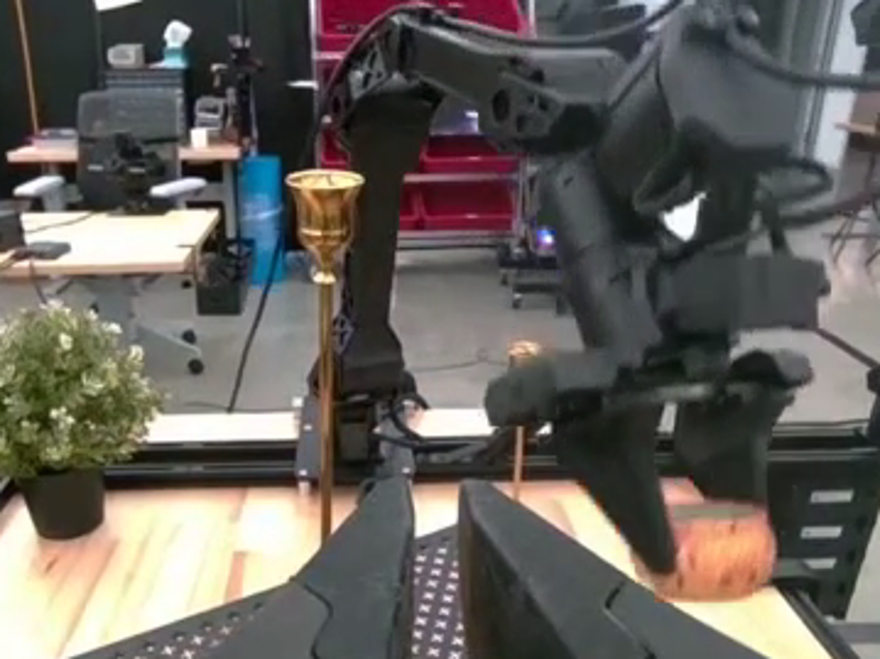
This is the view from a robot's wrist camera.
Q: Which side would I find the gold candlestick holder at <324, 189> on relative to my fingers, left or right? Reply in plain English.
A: From the hand's current position, the gold candlestick holder at <324, 189> is to the left.
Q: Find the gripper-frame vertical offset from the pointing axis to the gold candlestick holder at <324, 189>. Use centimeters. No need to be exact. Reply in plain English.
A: Relative to where the jaws point in the wrist view, the gold candlestick holder at <324, 189> is 2 cm up.
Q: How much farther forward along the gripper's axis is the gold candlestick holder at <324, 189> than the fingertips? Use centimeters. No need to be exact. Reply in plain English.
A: To be level with the gold candlestick holder at <324, 189>, the gripper must still advance 24 cm.
